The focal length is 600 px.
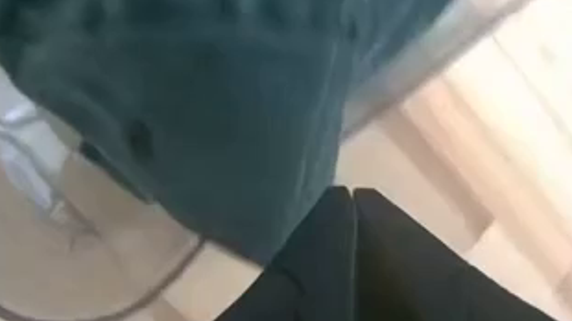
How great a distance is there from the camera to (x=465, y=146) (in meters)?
0.305

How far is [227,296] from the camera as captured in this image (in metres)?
0.264

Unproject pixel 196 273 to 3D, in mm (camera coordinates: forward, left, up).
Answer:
(260, 38, -47)

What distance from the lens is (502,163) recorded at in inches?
12.26

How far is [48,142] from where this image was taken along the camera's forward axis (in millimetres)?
244

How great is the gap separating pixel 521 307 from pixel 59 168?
21.4cm

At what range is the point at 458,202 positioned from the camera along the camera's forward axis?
30.2 centimetres

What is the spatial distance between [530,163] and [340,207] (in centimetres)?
25.2

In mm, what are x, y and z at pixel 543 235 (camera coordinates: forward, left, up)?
(317, -135, -39)

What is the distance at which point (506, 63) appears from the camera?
315 millimetres

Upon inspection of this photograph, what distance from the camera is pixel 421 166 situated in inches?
11.66

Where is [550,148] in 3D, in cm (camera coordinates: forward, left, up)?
(32.1, -14.3, 0.7)

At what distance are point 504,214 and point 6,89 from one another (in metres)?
0.242

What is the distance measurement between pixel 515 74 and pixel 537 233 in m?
0.084

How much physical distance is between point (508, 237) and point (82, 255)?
0.675ft

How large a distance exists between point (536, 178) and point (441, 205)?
0.196 feet

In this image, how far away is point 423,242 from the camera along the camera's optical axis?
83 mm

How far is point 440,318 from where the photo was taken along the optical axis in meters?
0.064
